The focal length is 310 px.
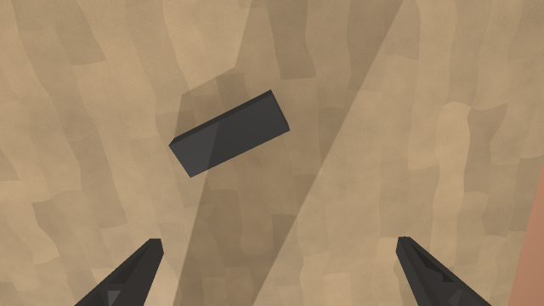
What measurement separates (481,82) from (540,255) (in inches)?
60.59

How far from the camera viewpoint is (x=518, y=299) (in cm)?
139.5

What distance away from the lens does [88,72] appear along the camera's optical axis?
202 mm

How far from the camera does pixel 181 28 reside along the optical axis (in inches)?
7.61

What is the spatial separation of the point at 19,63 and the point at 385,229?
0.290 meters

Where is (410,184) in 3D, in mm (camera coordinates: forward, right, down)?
(243, 109, 25)

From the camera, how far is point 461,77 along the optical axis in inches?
8.34

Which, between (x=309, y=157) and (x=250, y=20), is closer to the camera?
(x=250, y=20)

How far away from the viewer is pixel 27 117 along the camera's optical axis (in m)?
0.212

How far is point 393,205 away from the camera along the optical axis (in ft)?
0.819

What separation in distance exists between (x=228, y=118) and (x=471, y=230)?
225 mm

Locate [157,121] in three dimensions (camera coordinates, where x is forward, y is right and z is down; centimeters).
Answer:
(21.6, -8.0, -2.2)

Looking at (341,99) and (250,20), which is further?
(341,99)

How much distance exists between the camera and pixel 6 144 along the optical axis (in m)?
0.218

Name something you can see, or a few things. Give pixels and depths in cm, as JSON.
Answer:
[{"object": "block", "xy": [229, 134], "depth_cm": 20.5}]

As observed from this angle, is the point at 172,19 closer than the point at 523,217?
Yes

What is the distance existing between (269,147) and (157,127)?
8.0 cm

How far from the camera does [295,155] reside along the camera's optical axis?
0.230 m
